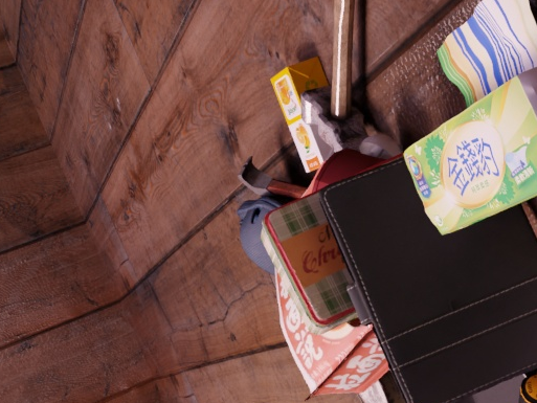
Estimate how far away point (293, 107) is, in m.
1.074
